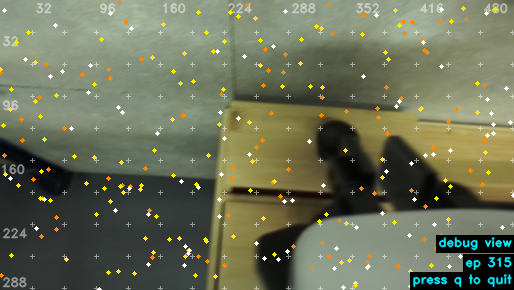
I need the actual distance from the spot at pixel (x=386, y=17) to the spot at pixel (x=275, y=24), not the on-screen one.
6.0 cm
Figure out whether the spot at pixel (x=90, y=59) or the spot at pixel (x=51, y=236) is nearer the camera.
the spot at pixel (x=90, y=59)
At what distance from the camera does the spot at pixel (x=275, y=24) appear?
16.2 cm
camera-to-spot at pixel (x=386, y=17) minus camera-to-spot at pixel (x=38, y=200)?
-37.9 cm
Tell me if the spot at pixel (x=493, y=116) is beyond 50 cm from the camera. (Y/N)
N
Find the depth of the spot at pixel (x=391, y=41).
17.1 cm
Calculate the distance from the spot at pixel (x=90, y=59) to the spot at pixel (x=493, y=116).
33.2 cm
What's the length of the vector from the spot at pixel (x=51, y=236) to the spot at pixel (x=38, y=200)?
7.3 cm
